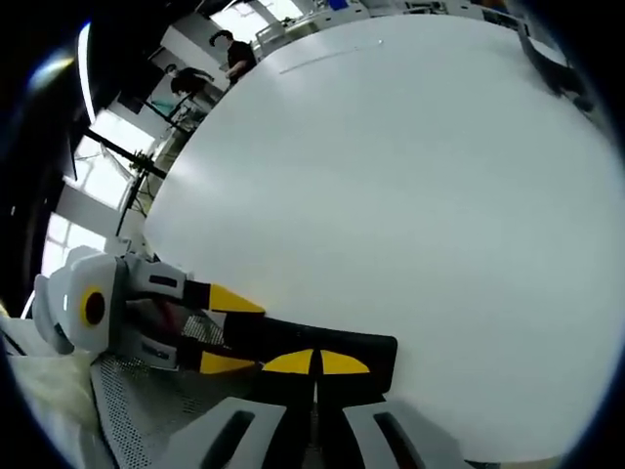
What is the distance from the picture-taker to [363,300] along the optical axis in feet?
0.447

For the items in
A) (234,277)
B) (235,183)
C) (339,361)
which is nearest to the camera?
(339,361)

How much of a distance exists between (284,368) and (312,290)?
0.085 meters

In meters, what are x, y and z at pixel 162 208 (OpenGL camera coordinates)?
(-0.444, 0.126, -0.478)

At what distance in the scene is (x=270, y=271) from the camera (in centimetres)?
18.6

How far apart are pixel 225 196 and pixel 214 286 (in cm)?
18.2

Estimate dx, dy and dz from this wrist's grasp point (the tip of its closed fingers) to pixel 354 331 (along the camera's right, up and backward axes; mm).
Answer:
(17, 0, -4)

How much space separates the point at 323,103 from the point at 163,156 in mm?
2097

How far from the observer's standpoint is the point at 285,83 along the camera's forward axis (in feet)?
1.150

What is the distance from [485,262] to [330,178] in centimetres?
15.0

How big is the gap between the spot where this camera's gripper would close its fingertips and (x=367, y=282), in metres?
0.044

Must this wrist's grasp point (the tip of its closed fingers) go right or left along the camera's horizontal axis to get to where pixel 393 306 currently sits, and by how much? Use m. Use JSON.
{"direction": "right", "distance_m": 0.041}

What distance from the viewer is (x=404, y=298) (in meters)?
0.123

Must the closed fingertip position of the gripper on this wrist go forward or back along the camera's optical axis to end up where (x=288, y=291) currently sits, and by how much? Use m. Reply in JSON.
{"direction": "forward", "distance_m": 0.042}

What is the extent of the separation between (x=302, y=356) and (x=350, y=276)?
7.3 centimetres

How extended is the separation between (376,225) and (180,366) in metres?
0.193

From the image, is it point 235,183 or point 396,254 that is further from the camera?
point 235,183

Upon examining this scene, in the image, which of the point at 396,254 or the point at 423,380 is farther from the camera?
the point at 396,254

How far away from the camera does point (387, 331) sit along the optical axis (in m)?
0.121

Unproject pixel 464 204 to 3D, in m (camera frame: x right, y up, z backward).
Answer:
(0.109, 0.034, -0.117)

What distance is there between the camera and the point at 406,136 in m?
0.158

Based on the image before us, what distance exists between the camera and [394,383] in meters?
0.106

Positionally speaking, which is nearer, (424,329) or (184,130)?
(424,329)

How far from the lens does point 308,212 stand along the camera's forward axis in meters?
0.186

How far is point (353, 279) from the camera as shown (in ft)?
0.475

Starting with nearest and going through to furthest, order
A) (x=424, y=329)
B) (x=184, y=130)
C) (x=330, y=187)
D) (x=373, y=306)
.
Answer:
(x=424, y=329)
(x=373, y=306)
(x=330, y=187)
(x=184, y=130)

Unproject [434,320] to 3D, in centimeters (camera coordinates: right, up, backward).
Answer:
(7.6, -4.4, -10.8)
